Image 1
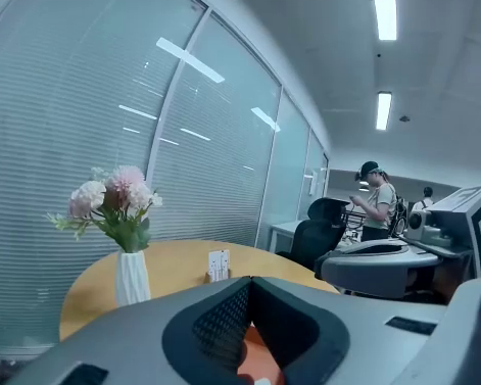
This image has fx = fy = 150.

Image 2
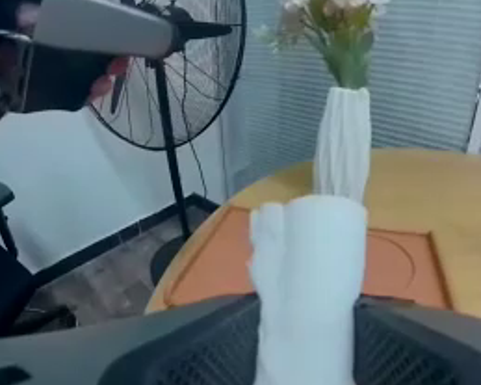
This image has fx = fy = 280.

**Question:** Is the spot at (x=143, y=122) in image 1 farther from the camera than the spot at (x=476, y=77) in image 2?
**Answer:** Yes.

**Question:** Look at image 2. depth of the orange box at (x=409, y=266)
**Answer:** 0.8 ft.

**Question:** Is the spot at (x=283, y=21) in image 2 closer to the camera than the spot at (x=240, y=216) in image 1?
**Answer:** Yes.

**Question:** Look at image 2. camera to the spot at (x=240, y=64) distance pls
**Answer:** 2.2 ft.

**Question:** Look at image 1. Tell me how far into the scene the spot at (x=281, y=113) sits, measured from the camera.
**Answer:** 5.5 ft.

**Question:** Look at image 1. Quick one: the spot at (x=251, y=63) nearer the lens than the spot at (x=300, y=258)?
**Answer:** No.

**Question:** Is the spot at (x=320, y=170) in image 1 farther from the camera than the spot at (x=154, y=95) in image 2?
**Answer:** Yes.

